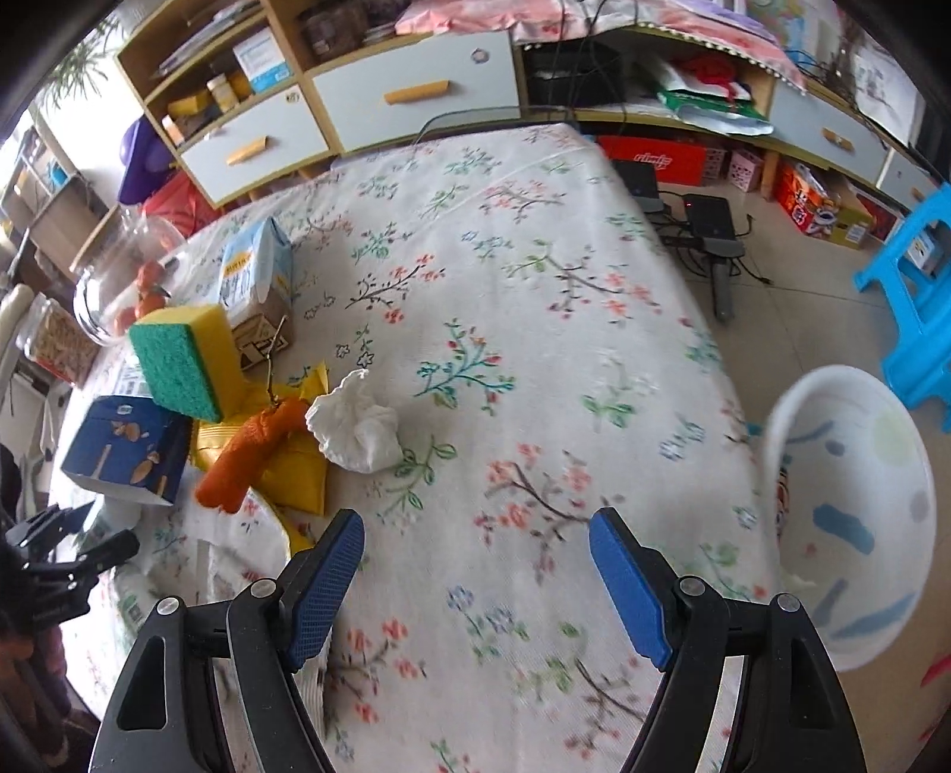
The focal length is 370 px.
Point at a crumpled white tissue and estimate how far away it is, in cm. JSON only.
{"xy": [357, 429], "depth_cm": 15.0}
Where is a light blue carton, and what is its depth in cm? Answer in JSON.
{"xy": [256, 274], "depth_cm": 18.7}
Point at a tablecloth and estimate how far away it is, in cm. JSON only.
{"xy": [506, 268], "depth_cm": 19.4}
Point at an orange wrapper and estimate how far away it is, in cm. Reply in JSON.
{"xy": [256, 458], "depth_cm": 14.4}
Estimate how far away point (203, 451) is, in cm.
17.0
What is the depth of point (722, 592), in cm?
11.2
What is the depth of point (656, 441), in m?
0.143
